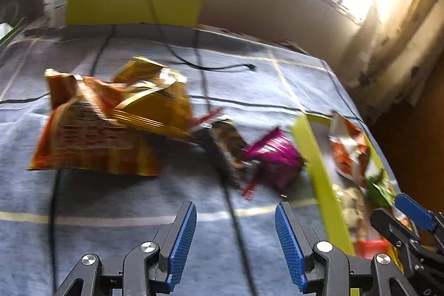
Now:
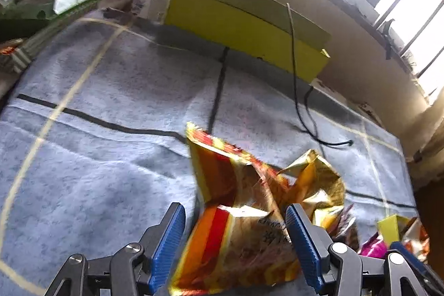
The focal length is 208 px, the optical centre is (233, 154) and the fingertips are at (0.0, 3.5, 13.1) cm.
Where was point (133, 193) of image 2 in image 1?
[30, 130]
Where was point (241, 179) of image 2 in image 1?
[69, 86]
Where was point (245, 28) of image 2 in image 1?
[122, 5]
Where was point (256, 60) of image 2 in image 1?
[138, 26]
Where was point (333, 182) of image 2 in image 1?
[156, 74]
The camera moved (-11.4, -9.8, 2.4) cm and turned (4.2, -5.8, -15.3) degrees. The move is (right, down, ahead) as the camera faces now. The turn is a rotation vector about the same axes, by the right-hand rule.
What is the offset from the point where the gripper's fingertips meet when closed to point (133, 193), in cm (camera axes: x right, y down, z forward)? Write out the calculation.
Match in image 1: (30, 130)
Lens distortion: too large to triangulate
Depth by eye ≈ 14.0 cm
Right of the camera ≈ -7.5 cm
Down from the camera ≈ 2.9 cm
Offset = (right, down, depth) − fingertips = (-7.5, 2.9, 14.0) − (0.0, 3.5, 13.1) = (-7.5, -0.6, 0.9) cm
Between the fingers? no
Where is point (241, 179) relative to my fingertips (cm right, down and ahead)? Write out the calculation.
Match in image 1: (69, 86)
Lens distortion: too large to triangulate
Depth by eye ≈ 12.2 cm
Right of the camera = (x − centre x) × depth / focal length = (241 − 233) × 12.2 / 208 = 0.5 cm
Down from the camera = (y − centre y) × depth / focal length = (179 − 154) × 12.2 / 208 = 1.5 cm
Offset = (right, down, depth) − fingertips = (0.5, 1.5, 12.2) − (0.0, 3.5, 13.1) = (0.5, -2.0, -0.9) cm
Between the fingers? no
